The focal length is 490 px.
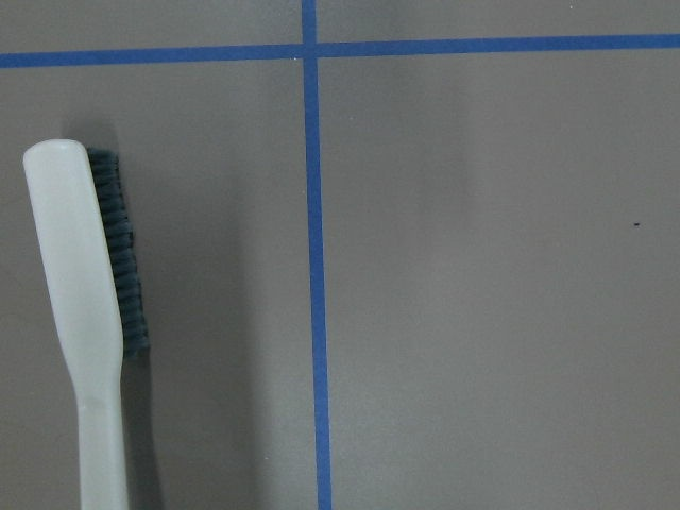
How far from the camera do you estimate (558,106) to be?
34.8 cm

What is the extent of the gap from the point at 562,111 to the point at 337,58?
164 mm

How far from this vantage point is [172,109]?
344mm

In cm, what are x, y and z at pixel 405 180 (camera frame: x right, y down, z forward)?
(4.5, -5.2, 34.8)

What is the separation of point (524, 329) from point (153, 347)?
10.40 inches

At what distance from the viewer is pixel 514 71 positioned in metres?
0.347

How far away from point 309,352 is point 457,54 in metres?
0.235

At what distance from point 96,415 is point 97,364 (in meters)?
0.029

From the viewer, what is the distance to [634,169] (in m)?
0.350

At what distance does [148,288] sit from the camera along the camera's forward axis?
1.140ft

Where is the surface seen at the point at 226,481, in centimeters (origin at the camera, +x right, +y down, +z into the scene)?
(-8.2, 16.3, 35.1)

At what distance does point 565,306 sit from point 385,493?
0.186 metres

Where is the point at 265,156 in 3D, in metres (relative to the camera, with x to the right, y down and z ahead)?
(-0.054, -0.068, 0.346)

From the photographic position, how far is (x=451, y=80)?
1.137ft

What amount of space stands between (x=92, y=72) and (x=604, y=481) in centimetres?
46.7

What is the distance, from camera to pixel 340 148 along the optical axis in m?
0.347

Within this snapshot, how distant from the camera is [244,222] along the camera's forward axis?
0.347m

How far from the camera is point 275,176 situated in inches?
13.64
